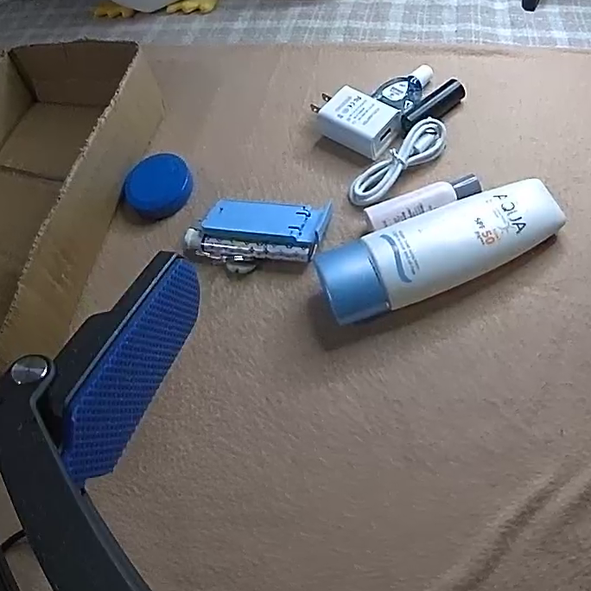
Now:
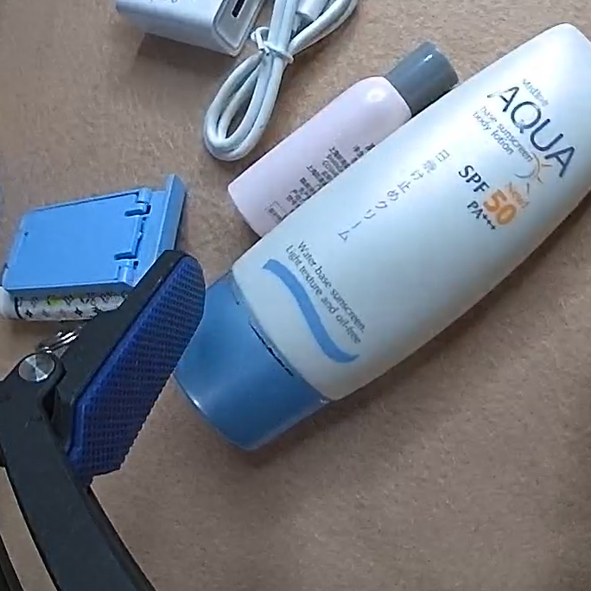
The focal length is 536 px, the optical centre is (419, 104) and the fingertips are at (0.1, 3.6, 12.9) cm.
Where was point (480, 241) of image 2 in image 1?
[477, 249]
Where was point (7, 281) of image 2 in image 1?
[198, 227]
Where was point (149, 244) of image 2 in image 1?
[309, 229]
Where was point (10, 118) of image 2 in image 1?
[215, 149]
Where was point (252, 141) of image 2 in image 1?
[378, 196]
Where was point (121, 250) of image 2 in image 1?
[292, 225]
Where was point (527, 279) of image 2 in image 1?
[493, 284]
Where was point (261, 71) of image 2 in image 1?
[390, 167]
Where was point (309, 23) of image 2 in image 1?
[418, 154]
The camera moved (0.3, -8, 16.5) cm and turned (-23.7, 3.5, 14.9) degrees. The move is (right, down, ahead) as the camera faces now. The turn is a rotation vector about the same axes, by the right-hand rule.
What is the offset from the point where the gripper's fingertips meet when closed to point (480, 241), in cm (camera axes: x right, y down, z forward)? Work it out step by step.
Match in image 1: (477, 249)
Lens distortion: small
Corrected for the turn = (477, 249) rotated by (23.7, -3.5, -14.9) degrees = (449, 10)
Parallax in y = 10 − 241 = -231 px
Pixels from centre = 10 − 104 = -94 px
Depth = (focal length × move down − pixels from centre × move ahead) ÷ parallax = (536 × (-8) − (-94) × 16.5) ÷ (-231) = (-4288 − (-1551)) ÷ (-231) = -2737 ÷ (-231) = 11.8 cm
Right of the camera = (x − centre x) × depth ÷ focal length = (480 − 419) × 11.8 ÷ 536 = 1.3 cm
Down from the camera = (y − centre y) × depth ÷ focal length = (241 − 104) × 11.8 ÷ 536 = 3.0 cm
From the fingertips = (right, down, depth) − fingertips = (1.3, 3.0, 11.8) − (0.1, 3.6, 12.9) = (1.2, -0.6, -1.1) cm
Between the fingers? yes
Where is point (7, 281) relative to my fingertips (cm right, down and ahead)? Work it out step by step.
Match in image 1: (198, 227)
Lens distortion: too large to triangulate
Estimated depth ≈ 13.8 cm
Right of the camera ≈ -14.4 cm
Down from the camera ≈ 6.2 cm
From the fingertips = (right, down, depth) − fingertips = (-14.4, 6.2, 13.8) − (0.1, 3.6, 12.9) = (-14.5, 2.6, 0.9) cm
Between the fingers? no
